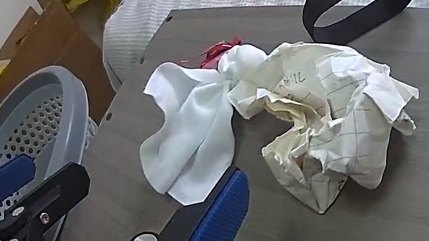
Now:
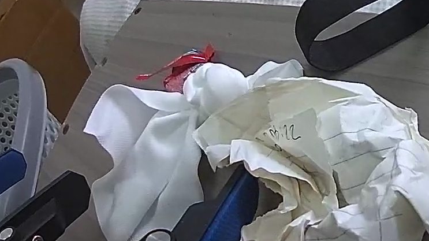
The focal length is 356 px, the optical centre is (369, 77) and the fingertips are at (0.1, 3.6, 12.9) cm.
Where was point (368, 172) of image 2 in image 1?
[350, 94]
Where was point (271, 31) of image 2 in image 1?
[284, 24]
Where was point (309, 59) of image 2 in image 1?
[314, 39]
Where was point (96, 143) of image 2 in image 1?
[151, 103]
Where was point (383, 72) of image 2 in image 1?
[369, 45]
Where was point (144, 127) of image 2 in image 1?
[187, 95]
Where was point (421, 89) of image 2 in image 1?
[399, 55]
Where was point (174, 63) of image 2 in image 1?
[208, 51]
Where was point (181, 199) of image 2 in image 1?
[217, 146]
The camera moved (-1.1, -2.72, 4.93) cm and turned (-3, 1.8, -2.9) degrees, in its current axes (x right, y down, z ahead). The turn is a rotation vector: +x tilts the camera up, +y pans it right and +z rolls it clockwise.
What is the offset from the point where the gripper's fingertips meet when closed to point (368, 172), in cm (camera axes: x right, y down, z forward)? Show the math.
Match in image 1: (350, 94)
Lens distortion: small
Corrected for the turn = (350, 94) rotated by (3, -1.8, 2.9) degrees = (338, 74)
Parallax in y = 74 - 172 = -98 px
Pixels from centre = 74 - 77 = -3 px
Depth = (focal length · move down - pixels from centre · move ahead) / parallax = (356 · (-2.72) - (-3) · 4.93) / (-98) = (-968.32 - (-14.79)) / (-98) = -953.53 / (-98) = 9.7 cm
Right of the camera = (x - centre x) · depth / focal length = (368 - 369) · 9.7 / 356 = 0.0 cm
Down from the camera = (y - centre y) · depth / focal length = (172 - 77) · 9.7 / 356 = 2.6 cm
Offset = (right, down, depth) - fingertips = (0.0, 2.6, 9.7) - (0.1, 3.6, 12.9) = (-0.1, -1.0, -3.2) cm
Would closing now pinch that exact spot? maybe
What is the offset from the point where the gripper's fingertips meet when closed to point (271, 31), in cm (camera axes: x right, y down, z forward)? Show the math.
Match in image 1: (284, 24)
Lens distortion: small
Corrected for the turn = (284, 24) rotated by (3, -1.8, 2.9) degrees = (275, 0)
Parallax in y = 0 - 31 = -31 px
Pixels from centre = 0 - 77 = -77 px
Depth = (focal length · move down - pixels from centre · move ahead) / parallax = (356 · (-2.72) - (-77) · 4.93) / (-31) = (-968.32 - (-379.61)) / (-31) = -588.71 / (-31) = 19.0 cm
Right of the camera ≈ -5.4 cm
Down from the camera ≈ -2.6 cm
Offset = (right, down, depth) - fingertips = (-5.4, -2.6, 19.0) - (0.1, 3.6, 12.9) = (-5.5, -6.2, 6.1) cm
Would closing now pinch that exact spot? no
